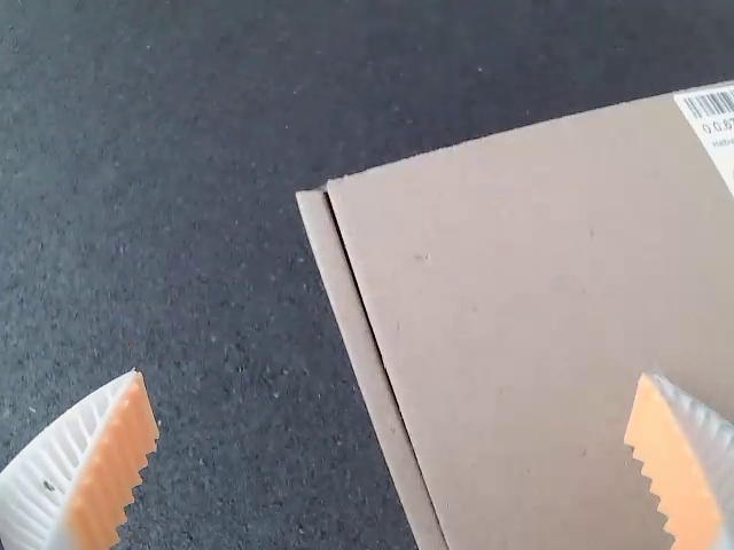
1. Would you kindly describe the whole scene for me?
A flat, brownish-grey cardboard-like item with a white label lies at an angle on a dark, speckled surface. Two gripper fingers, white with ridged orange inner pads, reach in from the lower left and lower right corners.
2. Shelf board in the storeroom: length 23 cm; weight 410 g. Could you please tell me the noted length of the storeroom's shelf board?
23 cm
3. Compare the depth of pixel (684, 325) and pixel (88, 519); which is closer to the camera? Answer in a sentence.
The nearer to the camera, of pixel (684, 325) and pixel (88, 519), is pixel (88, 519).
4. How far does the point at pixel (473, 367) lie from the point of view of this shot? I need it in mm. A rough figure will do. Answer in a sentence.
The camera is separated from the point at pixel (473, 367) by 123mm.
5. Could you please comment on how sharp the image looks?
The image is somewhat soft, with the small print on the label hard to read.
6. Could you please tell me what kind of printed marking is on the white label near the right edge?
A barcode with printed characters
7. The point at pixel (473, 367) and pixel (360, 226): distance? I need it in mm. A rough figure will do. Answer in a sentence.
The point at pixel (473, 367) and pixel (360, 226) sit about 38mm from each other.
